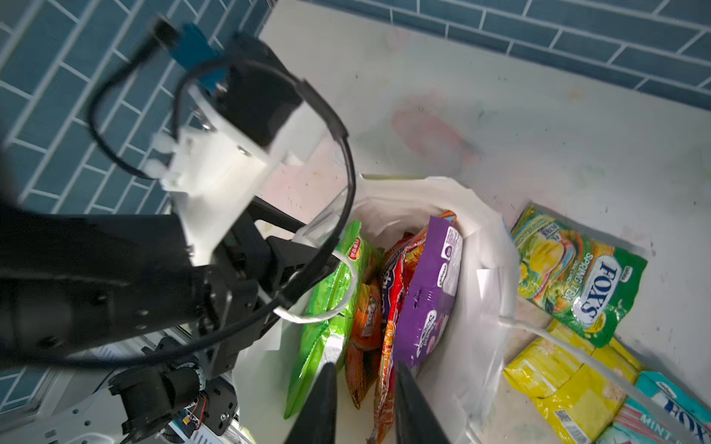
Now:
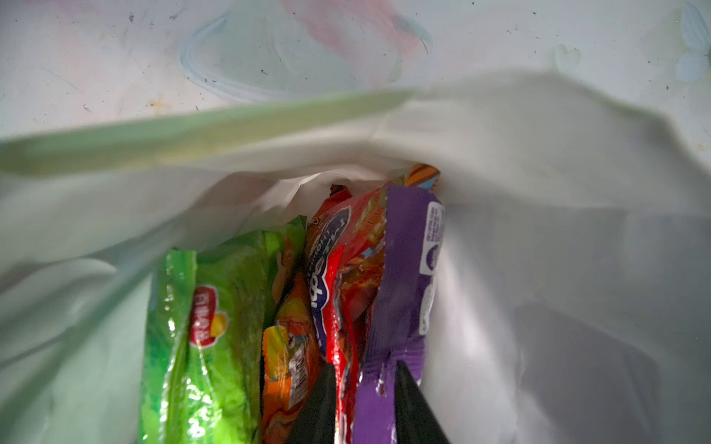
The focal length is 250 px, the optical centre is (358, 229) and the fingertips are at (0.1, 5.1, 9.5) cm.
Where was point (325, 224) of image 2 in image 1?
[396, 249]
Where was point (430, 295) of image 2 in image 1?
[446, 269]
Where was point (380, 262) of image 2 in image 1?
[422, 248]
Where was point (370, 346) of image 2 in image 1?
[413, 281]
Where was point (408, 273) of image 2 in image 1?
[435, 255]
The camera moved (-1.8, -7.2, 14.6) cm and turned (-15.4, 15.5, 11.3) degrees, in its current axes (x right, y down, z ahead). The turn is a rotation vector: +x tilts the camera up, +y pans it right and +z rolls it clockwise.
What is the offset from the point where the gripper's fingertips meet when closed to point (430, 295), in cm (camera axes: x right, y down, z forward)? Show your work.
Match in image 1: (446, 269)
Lens distortion: small
Corrected for the turn = (446, 269) rotated by (15.4, -15.5, -11.3) degrees = (374, 190)
Disparity in y = 190 - 295 = -105 px
Pixels from centre = 190 - 229 = -39 px
Depth = (focal length * move down - pixels from centre * move ahead) / disparity = (250 * (-7.2) - (-39) * 14.6) / (-105) = (-1800 - (-569.4)) / (-105) = -1230.6 / (-105) = 11.7 cm
Right of the camera ~ 3.4 cm
Down from the camera ~ 2.9 cm
From the fingertips = (right, down, depth) - fingertips = (3.4, 2.9, 11.7) - (0.1, 5.1, 9.5) = (3.3, -2.2, 2.2) cm
Between the fingers? no
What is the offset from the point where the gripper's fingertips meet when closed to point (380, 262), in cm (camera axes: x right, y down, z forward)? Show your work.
Match in image 1: (422, 248)
Lens distortion: small
Corrected for the turn = (422, 248) rotated by (15.4, -15.5, -11.3) degrees = (349, 174)
Disparity in y = 174 - 262 = -88 px
Pixels from centre = 174 - 229 = -55 px
Depth = (focal length * move down - pixels from centre * move ahead) / disparity = (250 * (-7.2) - (-55) * 14.6) / (-88) = (-1800 - (-803)) / (-88) = -997 / (-88) = 11.3 cm
Right of the camera = (x - centre x) * depth / focal length = (380 - 358) * 11.3 / 250 = 1.0 cm
Down from the camera = (y - centre y) * depth / focal length = (262 - 229) * 11.3 / 250 = 1.5 cm
From the fingertips = (right, down, depth) - fingertips = (1.0, 1.5, 11.3) - (0.1, 5.1, 9.5) = (0.9, -3.6, 1.8) cm
Between the fingers? no
